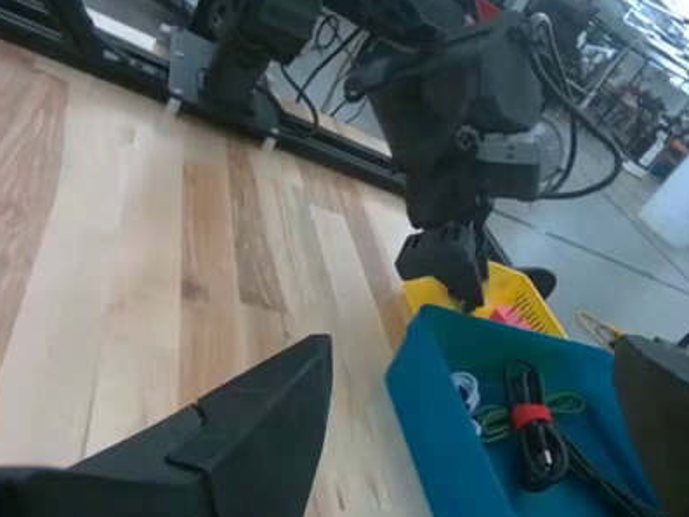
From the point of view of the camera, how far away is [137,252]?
0.422 metres

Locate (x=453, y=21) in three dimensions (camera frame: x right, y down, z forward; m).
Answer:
(0.082, -0.177, 0.415)

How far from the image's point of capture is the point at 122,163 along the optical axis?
0.496m

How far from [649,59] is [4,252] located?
536.0cm

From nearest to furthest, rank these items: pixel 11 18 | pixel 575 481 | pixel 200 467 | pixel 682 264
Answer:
pixel 200 467 → pixel 575 481 → pixel 11 18 → pixel 682 264

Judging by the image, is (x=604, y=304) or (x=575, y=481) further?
(x=604, y=304)

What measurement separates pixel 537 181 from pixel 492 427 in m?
0.202

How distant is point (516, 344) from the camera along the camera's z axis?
0.485 meters

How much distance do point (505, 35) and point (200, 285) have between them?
0.275m

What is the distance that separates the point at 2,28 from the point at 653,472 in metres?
0.635

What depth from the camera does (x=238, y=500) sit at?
0.069 meters

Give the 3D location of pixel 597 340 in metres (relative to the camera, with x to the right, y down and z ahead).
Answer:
(1.400, 0.457, 2.964)

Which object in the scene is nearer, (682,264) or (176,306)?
(176,306)

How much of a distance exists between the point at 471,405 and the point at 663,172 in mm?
4928

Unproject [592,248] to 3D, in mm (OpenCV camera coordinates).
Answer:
(1903, -73, 4121)

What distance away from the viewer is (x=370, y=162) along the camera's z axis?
760 mm

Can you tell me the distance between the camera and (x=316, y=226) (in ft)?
1.905

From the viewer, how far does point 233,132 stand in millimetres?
645

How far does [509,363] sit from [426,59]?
0.889 feet

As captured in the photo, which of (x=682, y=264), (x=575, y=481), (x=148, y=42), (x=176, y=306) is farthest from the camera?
(x=682, y=264)

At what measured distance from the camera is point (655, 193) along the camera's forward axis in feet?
14.098

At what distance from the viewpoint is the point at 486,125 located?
1.264ft

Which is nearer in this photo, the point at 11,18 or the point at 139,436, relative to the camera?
the point at 139,436
